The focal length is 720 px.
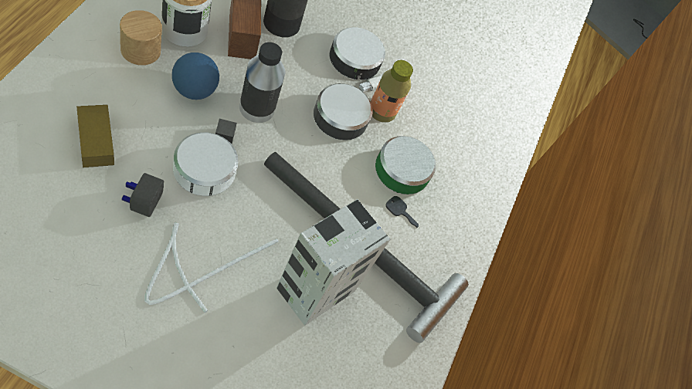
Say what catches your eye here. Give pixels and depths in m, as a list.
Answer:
- key (399, 209): 1.032 m
- block (226, 129): 1.000 m
- can (357, 53): 1.117 m
- bottle (391, 91): 1.046 m

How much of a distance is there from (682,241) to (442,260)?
31.8 cm

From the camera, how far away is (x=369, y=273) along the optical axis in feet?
3.193

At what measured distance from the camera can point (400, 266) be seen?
961 mm

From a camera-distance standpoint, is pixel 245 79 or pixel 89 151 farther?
pixel 245 79

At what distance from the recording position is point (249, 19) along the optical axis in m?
1.066

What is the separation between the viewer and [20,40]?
5.972ft

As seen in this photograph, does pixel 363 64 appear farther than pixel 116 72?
Yes

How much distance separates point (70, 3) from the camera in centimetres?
191.7

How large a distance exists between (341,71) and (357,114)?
0.339 feet

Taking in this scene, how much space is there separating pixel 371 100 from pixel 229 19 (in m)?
0.257

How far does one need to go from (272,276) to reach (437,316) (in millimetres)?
222

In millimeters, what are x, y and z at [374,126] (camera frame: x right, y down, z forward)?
(44, -103, 1100)

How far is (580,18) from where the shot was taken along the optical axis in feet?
4.424

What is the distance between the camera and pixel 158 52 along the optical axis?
1049 millimetres

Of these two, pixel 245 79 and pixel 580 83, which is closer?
pixel 245 79

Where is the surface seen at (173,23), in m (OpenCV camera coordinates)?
(-0.250, -0.248, 1.040)

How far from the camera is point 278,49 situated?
95.8cm
